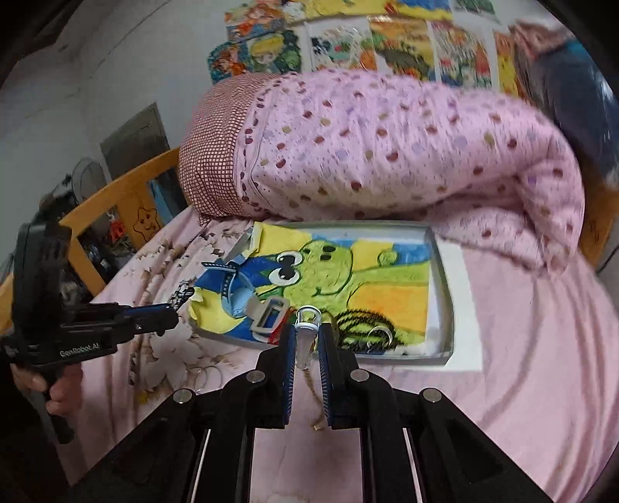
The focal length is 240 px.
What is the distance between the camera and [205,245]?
524mm

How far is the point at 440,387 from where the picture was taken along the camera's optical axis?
0.209 meters

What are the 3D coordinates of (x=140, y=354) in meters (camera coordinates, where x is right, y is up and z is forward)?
(-0.267, -0.137, 0.299)

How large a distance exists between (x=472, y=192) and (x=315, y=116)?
32.6cm

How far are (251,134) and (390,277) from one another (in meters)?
0.390

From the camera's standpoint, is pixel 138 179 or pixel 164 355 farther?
pixel 138 179

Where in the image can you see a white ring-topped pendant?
(305, 336)

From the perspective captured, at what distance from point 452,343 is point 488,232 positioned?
24.9cm

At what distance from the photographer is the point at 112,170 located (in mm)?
1449

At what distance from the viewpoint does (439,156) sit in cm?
27.0

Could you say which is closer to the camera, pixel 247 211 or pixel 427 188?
pixel 427 188

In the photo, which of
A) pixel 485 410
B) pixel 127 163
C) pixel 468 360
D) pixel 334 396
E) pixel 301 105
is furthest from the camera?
pixel 127 163

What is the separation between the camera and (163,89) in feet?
3.066

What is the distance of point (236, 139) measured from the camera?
1.460 ft

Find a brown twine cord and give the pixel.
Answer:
[309,381]

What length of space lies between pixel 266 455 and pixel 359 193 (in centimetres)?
38.3

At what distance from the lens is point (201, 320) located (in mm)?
330

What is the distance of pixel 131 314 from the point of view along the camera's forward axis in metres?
0.159

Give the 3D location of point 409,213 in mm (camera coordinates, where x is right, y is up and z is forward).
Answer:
(198, 108, 414)
